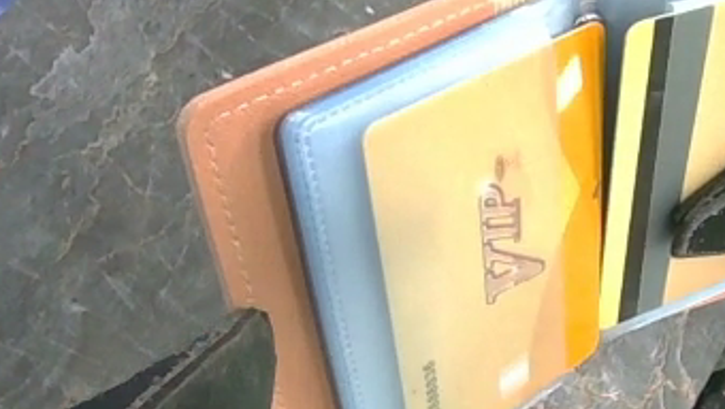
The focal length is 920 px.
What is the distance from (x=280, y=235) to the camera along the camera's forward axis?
14.7cm

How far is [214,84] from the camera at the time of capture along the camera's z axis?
309mm

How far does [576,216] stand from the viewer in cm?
18.1

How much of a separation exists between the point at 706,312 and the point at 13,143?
300mm

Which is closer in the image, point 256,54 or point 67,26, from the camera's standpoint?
point 67,26

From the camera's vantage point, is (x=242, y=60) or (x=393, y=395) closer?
(x=393, y=395)

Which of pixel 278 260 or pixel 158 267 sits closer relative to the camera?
pixel 278 260

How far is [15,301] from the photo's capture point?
0.255 meters

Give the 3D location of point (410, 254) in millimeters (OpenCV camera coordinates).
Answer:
(9, 9, 157)

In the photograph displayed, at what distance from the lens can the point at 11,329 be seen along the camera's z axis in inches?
9.92

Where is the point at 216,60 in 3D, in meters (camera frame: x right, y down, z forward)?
(-0.046, -0.047, 0.312)

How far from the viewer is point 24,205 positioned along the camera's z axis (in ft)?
0.867

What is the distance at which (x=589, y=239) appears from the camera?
188 millimetres

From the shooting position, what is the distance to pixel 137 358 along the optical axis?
26.6 centimetres

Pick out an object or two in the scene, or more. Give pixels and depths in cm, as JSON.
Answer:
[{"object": "card holder", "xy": [250, 254], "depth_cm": 14.5}]

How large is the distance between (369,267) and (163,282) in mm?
138

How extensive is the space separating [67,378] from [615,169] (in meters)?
0.156

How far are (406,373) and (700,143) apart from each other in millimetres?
76
